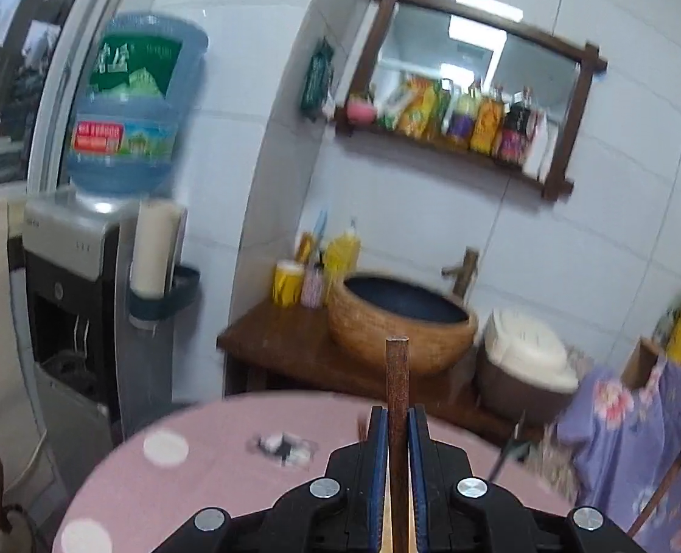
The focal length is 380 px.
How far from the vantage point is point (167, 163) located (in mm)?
750

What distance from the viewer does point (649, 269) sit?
3.200 ft

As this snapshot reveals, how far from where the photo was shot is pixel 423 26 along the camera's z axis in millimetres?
994

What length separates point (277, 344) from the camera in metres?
0.85

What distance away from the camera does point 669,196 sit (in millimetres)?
900

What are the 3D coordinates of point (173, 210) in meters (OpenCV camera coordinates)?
(-0.311, -0.127, 0.636)

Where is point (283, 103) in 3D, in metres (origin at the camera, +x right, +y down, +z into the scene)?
(-0.140, -0.397, 0.790)

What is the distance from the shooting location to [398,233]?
1156 millimetres

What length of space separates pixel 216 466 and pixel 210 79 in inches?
31.42

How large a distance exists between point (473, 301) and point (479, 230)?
0.767 feet

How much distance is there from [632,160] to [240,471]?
4.485 feet

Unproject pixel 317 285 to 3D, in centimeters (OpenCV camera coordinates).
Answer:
(-6.6, 2.4, 108.7)

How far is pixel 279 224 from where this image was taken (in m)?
1.04

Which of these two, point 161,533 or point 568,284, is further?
point 568,284

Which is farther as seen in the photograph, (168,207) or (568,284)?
(568,284)

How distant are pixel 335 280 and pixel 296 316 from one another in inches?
7.08

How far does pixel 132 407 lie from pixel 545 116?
4.477 ft

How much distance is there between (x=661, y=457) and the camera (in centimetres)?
65.7

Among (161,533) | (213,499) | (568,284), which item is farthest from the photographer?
(568,284)

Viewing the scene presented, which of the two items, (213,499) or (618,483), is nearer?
(213,499)

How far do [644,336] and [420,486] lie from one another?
1453mm

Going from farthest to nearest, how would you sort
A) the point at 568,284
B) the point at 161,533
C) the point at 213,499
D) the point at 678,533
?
the point at 568,284 > the point at 678,533 > the point at 213,499 > the point at 161,533

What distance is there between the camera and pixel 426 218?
3.696 ft
